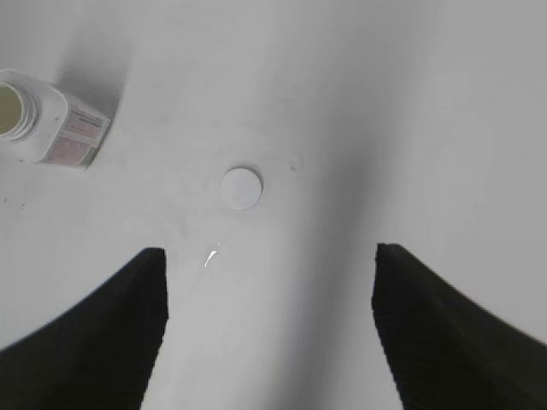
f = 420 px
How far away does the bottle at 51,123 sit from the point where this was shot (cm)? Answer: 29.4 centimetres.
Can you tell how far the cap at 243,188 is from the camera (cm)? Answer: 39.0 centimetres.
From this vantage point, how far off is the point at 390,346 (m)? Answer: 0.109 metres.
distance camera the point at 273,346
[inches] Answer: 15.4 inches.
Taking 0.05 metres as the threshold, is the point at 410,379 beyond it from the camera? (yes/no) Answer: Yes.
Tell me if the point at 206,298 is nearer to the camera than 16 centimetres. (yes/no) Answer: No.
